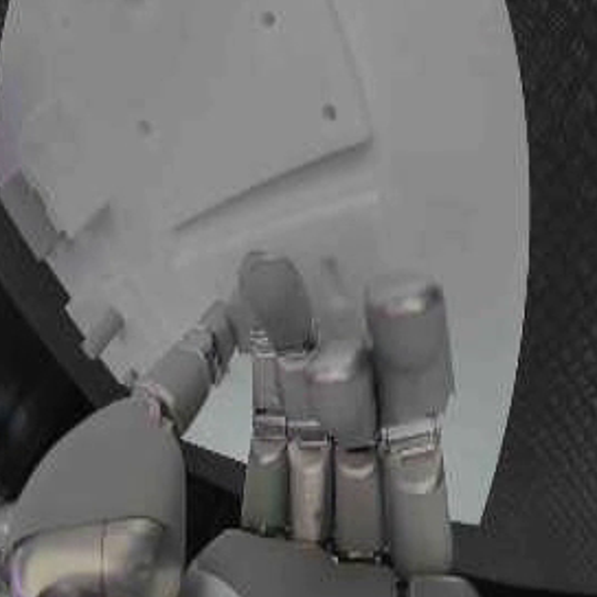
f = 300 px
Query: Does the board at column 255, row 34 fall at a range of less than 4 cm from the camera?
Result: Nope
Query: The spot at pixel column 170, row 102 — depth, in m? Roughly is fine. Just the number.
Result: 0.11
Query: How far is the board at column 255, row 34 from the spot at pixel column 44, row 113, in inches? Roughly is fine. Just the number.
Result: 5
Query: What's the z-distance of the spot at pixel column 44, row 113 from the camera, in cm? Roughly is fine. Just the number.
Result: 12
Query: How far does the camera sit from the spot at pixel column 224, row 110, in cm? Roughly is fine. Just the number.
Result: 10
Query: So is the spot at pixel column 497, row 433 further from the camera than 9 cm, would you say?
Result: Yep
